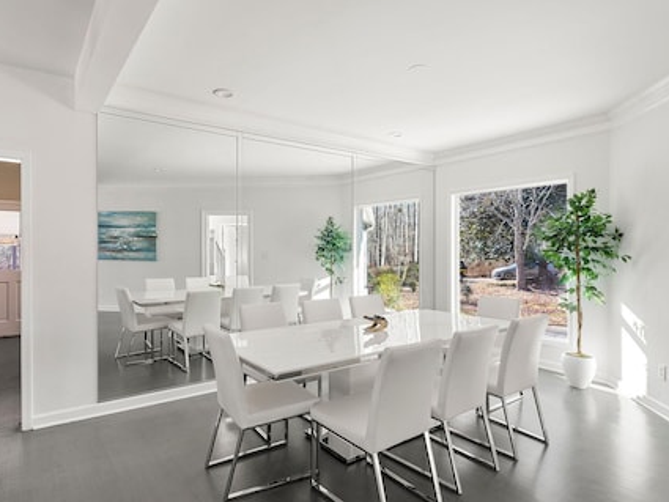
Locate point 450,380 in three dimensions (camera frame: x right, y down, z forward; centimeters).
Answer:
(64, 71, 234)

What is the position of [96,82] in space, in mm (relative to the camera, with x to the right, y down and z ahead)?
(-1548, -1096, 2639)

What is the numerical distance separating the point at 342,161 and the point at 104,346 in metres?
3.23

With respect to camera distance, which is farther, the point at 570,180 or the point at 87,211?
the point at 570,180

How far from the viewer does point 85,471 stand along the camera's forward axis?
2476mm

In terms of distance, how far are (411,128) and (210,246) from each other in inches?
99.5

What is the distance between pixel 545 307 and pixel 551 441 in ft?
7.37

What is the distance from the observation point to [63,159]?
315 centimetres

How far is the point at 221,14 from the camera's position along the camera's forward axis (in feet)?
7.56

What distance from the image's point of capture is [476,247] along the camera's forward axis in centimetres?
553

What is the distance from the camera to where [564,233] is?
413cm

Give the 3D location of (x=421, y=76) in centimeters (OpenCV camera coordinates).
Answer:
(66, -135, 323)

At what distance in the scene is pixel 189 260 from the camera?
3858 mm

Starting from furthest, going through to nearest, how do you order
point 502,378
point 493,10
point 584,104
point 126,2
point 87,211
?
1. point 584,104
2. point 87,211
3. point 502,378
4. point 493,10
5. point 126,2

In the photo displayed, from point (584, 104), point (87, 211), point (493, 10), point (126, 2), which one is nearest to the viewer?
point (126, 2)

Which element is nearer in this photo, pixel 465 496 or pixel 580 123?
pixel 465 496

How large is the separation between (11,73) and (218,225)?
1.93 meters

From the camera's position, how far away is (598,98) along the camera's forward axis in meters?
3.79

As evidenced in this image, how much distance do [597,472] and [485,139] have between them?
146 inches

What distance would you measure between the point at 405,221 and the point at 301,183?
165 centimetres

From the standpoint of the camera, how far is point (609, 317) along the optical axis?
4282 millimetres

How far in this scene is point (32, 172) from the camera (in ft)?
9.90

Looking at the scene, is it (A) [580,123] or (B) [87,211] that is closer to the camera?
(B) [87,211]
